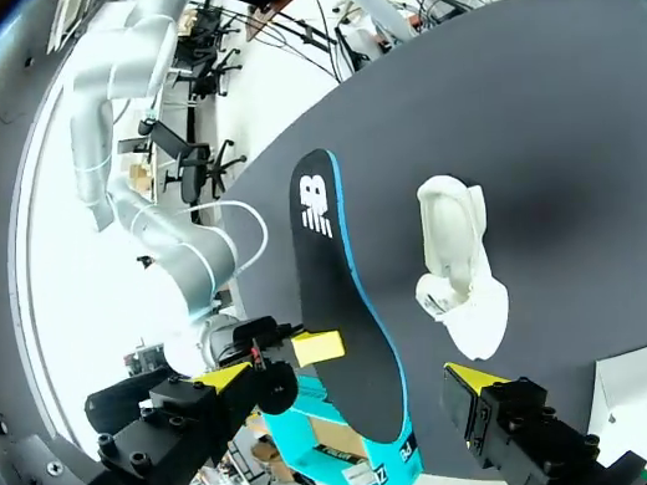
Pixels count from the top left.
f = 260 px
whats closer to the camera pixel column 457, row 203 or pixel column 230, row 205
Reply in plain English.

Should be pixel column 457, row 203.

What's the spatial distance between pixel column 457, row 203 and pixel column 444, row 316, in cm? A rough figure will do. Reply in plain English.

Roughly 15 cm in a straight line.

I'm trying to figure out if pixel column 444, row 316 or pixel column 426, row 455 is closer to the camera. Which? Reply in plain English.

It's pixel column 444, row 316.

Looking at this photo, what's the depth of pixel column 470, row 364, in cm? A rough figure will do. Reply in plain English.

Estimated at 38 cm.

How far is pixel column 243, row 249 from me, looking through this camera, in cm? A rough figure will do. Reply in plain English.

About 88 cm from the camera.

